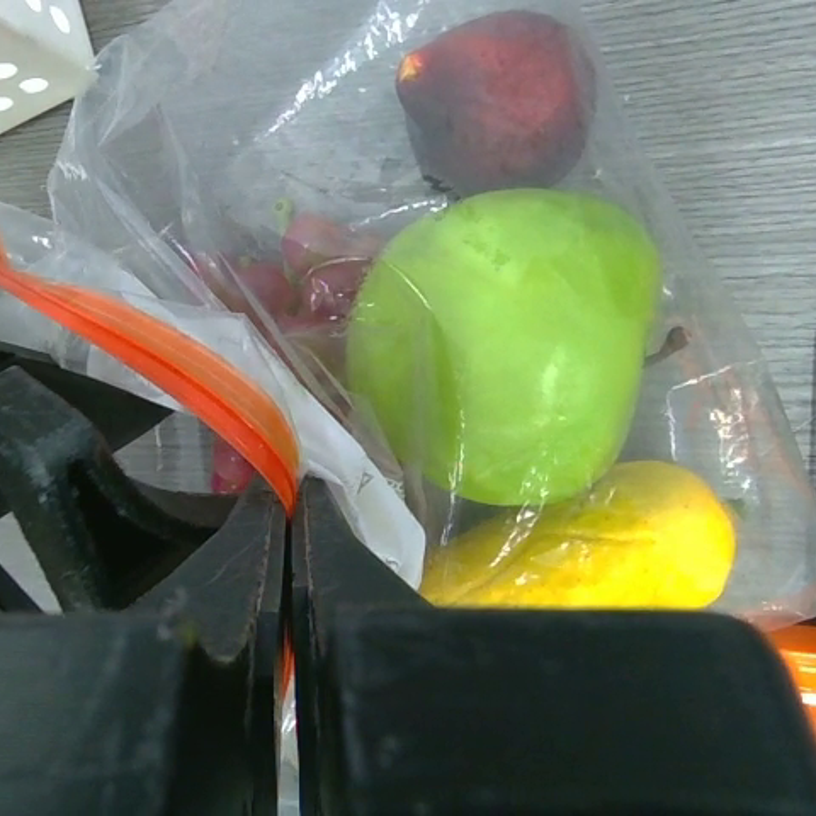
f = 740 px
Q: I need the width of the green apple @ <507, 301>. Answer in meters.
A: 0.066 meters
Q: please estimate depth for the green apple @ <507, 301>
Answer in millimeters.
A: 159 millimeters
